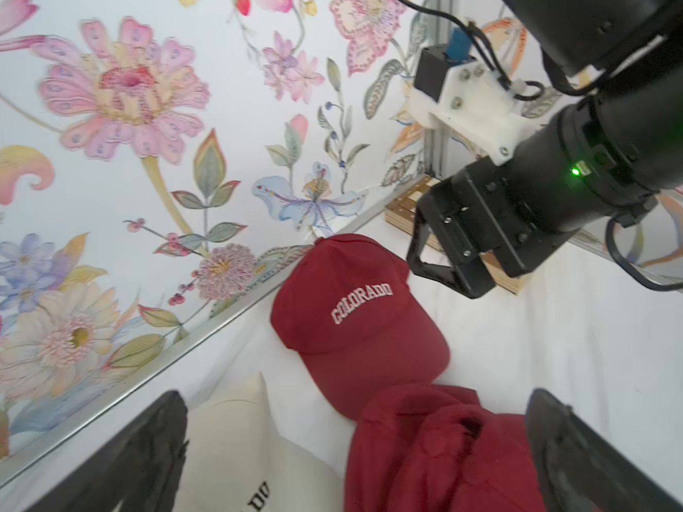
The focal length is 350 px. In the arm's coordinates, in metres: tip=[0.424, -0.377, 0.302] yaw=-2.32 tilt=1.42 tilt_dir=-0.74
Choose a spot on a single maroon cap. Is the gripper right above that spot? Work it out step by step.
Single maroon cap: pixel (356, 308)
Where the gripper would land: below the image
Offset right in the image ≈ -0.018 m
Offset up in the image ≈ 0.221 m
Image right, in the arm's axes = (cos(yaw), sin(yaw)) = (cos(-2.32), sin(-2.32)) = (-0.681, -0.732)
Image up, in the arm's axes = (-sin(yaw), cos(yaw)) = (0.732, -0.681)
Move = offset right · image right + offset up · image up = -0.018 · (-0.681, -0.732) + 0.221 · (0.732, -0.681) = (0.174, -0.137) m
Goal = tip + move = (0.424, -0.377) + (0.174, -0.137) = (0.598, -0.514) m
Length of the move = √(0.174² + (-0.137)²) = 0.221 m
Lined up (within 0.02 m)? 0.221 ≥ 0.02, so no
